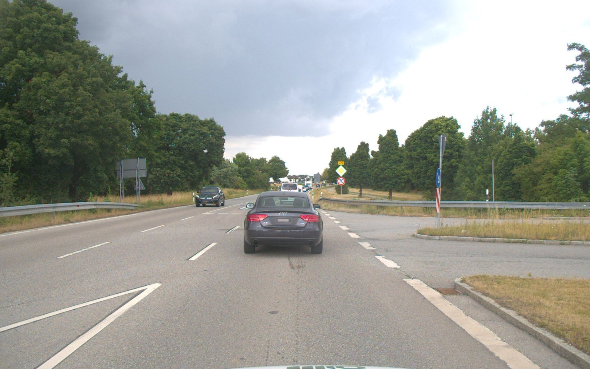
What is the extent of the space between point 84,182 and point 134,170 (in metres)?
9.49

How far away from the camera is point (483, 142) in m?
46.4

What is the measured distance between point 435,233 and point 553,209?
463 inches

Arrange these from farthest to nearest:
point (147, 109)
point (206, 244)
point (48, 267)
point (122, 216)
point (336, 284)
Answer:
point (147, 109), point (122, 216), point (206, 244), point (48, 267), point (336, 284)

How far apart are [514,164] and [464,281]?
3336cm

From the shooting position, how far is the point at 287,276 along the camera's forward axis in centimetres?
844

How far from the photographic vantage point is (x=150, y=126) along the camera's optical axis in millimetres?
42308

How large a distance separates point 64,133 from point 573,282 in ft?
82.0

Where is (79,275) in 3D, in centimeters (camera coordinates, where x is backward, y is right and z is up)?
(-850, -378, -153)

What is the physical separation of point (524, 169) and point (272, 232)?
2690 centimetres

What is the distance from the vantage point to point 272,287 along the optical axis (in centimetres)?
764

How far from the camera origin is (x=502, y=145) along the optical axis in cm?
4404

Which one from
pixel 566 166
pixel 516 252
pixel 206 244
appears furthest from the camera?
pixel 566 166

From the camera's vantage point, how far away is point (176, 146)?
59.6 meters

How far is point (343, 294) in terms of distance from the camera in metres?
7.09

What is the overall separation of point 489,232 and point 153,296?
11066 millimetres

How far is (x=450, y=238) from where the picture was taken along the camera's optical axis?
14899 mm

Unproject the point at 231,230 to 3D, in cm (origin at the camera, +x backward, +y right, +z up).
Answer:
(-1731, -239, -163)

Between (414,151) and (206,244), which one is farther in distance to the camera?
(414,151)

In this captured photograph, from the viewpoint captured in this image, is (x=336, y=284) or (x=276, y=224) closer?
(x=336, y=284)

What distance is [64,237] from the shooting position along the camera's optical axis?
14.6 m

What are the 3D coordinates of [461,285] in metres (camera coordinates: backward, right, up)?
(-7.53, 2.45, -1.50)
